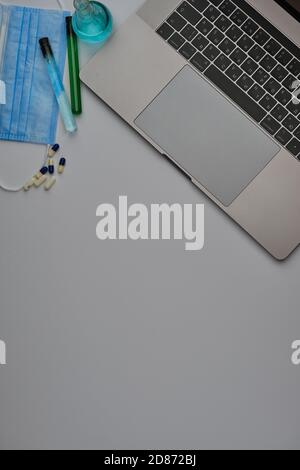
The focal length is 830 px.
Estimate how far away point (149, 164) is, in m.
1.051
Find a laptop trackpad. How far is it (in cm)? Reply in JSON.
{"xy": [207, 135], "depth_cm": 103.6}
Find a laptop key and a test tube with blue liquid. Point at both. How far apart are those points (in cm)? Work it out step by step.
Laptop key: at (235, 93), depth ≈ 103.6 cm
Test tube with blue liquid: at (58, 86), depth ≈ 105.2 cm
Gap across the image ≈ 22.4 cm
Depth gap = 105.2 − 103.6 = 1.6 cm
Straight-line distance = √(gap across the image² + depth gap²) = √(22.4² + 1.6²) = 22.5 cm
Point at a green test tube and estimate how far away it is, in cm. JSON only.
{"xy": [73, 68], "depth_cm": 105.3}
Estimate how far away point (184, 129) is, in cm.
103.8
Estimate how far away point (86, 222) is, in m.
1.050
